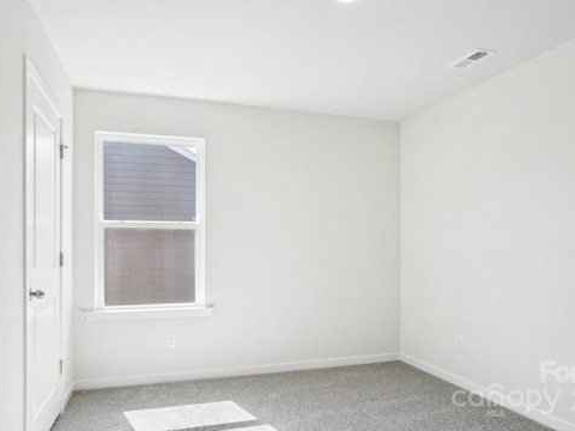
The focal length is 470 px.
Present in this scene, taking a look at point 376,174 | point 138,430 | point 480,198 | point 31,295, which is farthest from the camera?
point 376,174

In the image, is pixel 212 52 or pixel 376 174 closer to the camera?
pixel 212 52

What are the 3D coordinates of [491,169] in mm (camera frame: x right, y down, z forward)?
(1551, -351, 3570)

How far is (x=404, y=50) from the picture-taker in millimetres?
3067

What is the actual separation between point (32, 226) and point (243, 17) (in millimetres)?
1617

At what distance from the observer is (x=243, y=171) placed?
423cm

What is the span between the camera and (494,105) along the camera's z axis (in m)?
3.53

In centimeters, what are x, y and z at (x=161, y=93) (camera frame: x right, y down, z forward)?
(-107, -103, 393)

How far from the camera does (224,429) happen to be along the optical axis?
2.99m

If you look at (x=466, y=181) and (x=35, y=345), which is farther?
(x=466, y=181)

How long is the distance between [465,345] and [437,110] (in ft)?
6.65

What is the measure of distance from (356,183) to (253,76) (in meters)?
1.63

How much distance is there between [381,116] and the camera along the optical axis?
15.1 feet

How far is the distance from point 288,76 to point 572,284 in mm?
2371

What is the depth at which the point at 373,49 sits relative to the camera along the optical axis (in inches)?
120

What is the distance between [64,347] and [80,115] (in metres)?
1.83

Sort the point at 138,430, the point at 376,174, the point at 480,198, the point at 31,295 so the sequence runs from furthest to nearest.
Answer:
the point at 376,174 > the point at 480,198 > the point at 138,430 > the point at 31,295

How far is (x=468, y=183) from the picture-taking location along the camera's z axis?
3.80 metres

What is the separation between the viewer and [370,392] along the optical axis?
3.73 meters

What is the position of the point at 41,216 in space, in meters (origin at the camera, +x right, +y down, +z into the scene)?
(-1.42, 0.00, 2.66)

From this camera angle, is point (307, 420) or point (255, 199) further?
point (255, 199)

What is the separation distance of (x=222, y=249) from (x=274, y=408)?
4.68 feet

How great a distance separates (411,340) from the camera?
4539 millimetres
